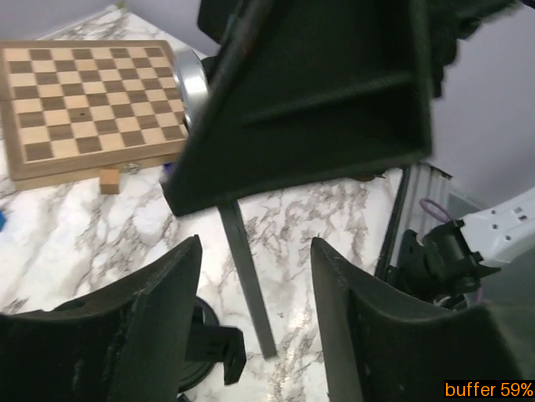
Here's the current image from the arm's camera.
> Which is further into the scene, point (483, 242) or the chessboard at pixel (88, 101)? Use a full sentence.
Of point (483, 242) and the chessboard at pixel (88, 101), the one with the larger depth is the chessboard at pixel (88, 101).
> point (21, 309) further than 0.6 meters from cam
no
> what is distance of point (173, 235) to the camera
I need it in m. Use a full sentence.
The camera is separated from point (173, 235) by 0.46 meters.
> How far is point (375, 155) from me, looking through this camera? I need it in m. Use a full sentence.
Looking through the camera, point (375, 155) is about 0.09 meters away.
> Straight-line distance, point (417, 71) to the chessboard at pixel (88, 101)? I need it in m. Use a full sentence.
The chessboard at pixel (88, 101) lies at a distance from point (417, 71) of about 0.55 meters.
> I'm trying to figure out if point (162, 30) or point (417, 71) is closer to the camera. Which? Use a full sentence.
In the depth comparison of point (162, 30) and point (417, 71), the closer one is point (417, 71).
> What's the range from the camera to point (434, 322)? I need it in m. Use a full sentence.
The distance from the camera to point (434, 322) is 0.04 meters.
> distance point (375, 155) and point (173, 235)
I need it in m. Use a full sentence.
Measured in 3D, the distance from point (375, 155) to point (173, 235) is 0.40 meters.
